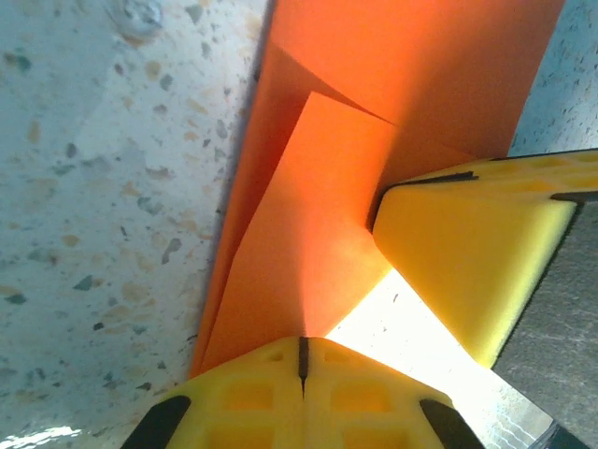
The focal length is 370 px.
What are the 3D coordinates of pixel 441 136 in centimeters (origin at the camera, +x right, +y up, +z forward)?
(3.8, 2.3, 9.7)

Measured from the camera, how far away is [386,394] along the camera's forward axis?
67mm

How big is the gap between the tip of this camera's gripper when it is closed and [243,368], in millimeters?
23

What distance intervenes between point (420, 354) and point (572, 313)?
90 mm

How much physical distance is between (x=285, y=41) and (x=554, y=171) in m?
0.065

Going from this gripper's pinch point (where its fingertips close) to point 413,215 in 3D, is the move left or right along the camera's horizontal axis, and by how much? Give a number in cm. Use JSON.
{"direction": "right", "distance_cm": 2.4}

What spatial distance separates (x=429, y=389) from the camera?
66 mm

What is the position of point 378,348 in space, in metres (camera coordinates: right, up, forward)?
(0.027, -0.042, 0.123)

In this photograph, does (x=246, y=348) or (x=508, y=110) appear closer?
(x=246, y=348)

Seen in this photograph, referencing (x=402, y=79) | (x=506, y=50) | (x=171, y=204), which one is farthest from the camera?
(x=506, y=50)

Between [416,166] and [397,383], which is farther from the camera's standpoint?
[416,166]

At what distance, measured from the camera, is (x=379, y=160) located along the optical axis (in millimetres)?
86

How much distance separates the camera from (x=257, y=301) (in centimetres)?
7.9

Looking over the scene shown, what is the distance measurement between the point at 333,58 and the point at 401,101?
0.023m

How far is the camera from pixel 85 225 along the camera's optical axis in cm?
5.4

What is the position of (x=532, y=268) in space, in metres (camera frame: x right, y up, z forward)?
(0.041, -0.008, 0.063)

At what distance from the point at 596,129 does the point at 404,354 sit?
14.2 cm

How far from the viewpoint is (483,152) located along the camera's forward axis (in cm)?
11.3

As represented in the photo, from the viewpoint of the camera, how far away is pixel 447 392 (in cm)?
18.5

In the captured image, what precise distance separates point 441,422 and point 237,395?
38 mm

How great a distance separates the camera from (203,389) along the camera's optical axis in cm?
6.7

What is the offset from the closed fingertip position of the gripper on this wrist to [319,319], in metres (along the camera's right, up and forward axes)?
(0.004, 0.010, 0.001)

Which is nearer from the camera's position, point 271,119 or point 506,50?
point 271,119

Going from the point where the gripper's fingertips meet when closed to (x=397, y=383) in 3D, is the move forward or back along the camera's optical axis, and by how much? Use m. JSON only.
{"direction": "back", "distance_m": 0.025}

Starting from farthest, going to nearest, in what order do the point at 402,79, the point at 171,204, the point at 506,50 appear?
the point at 506,50
the point at 402,79
the point at 171,204

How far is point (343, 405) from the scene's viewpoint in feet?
0.238
